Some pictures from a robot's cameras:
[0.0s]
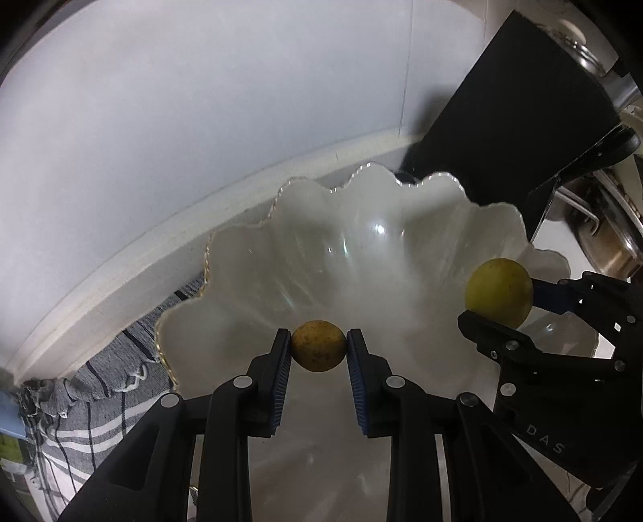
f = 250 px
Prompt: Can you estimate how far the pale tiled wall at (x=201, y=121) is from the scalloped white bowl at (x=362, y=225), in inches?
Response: approx 5.6 in

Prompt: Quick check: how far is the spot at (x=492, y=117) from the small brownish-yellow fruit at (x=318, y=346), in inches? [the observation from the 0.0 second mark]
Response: They're about 8.3 in apart.

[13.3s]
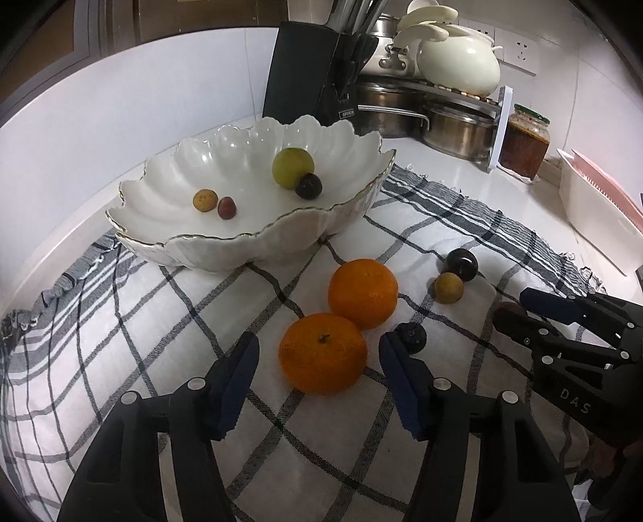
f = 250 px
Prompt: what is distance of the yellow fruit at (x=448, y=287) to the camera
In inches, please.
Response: I'd say 6.3 in.

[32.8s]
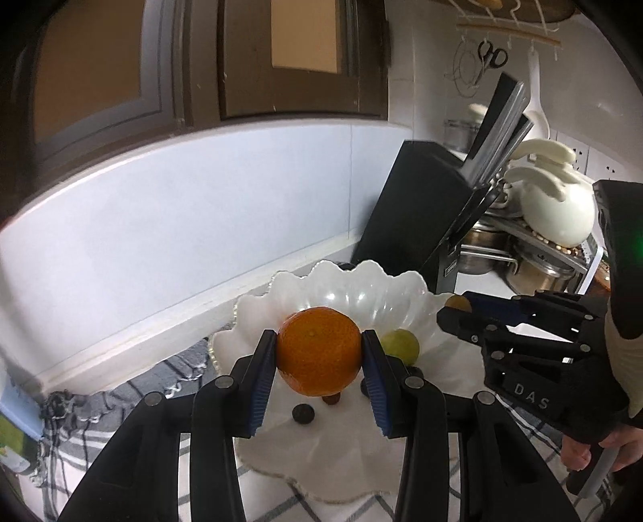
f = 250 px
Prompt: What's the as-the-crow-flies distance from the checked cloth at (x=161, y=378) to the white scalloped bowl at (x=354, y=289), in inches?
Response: Roughly 11.1 in in a straight line.

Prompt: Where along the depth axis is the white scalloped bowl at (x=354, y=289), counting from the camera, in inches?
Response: The depth is 13.0 in.

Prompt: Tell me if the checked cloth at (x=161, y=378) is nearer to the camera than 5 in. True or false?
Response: False.

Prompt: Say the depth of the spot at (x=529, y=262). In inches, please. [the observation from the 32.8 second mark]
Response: Around 12.3 in.

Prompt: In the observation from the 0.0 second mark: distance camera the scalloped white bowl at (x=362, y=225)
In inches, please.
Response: About 7.3 in.

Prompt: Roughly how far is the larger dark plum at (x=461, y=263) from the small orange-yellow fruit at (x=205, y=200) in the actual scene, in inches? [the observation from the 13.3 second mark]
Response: They're about 10.0 in apart.

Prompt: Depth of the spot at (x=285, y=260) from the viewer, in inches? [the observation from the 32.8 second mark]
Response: Roughly 14.6 in from the viewpoint.

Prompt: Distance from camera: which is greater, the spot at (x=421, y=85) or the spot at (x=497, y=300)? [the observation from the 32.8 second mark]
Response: The spot at (x=421, y=85) is further away.

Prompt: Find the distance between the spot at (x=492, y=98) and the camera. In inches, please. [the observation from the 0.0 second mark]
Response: That's 4.7 in.

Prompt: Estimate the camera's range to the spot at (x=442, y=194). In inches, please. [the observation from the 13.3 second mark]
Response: Its depth is about 10.8 in.

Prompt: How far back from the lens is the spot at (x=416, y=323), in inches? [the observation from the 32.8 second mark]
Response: The depth is 11.6 in.

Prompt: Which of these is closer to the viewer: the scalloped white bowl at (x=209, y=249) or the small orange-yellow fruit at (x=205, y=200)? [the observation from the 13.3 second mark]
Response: The scalloped white bowl, I think.

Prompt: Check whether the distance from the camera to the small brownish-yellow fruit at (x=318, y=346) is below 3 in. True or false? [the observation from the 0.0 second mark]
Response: False.

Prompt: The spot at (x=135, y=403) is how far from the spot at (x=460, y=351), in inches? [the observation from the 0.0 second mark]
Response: Around 10.4 in, point to point.

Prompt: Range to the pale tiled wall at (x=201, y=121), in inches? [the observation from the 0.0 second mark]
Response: About 5.2 in.

